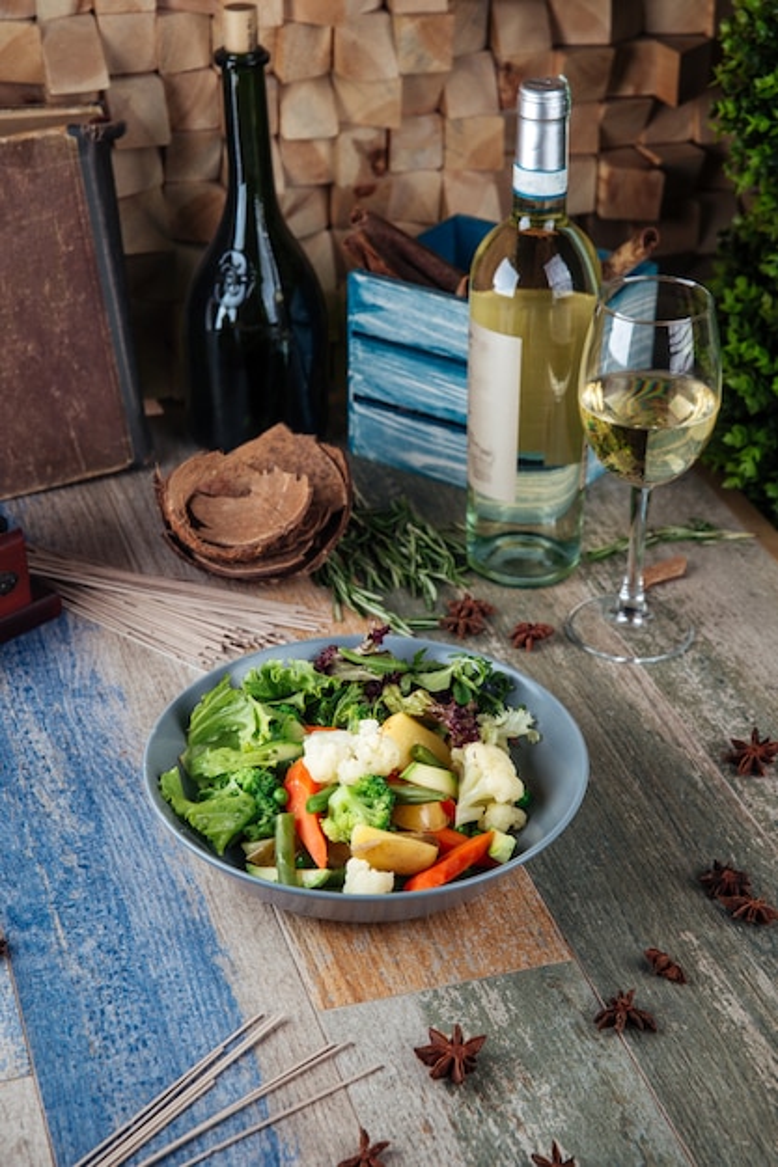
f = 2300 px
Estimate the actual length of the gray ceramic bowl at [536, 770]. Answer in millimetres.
217 millimetres

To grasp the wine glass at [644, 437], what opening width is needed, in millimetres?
65 millimetres

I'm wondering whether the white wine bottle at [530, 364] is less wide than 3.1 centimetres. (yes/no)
no

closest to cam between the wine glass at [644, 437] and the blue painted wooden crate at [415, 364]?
the wine glass

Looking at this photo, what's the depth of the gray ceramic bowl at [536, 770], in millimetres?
1167 millimetres

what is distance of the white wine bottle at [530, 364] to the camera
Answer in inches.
52.0 inches

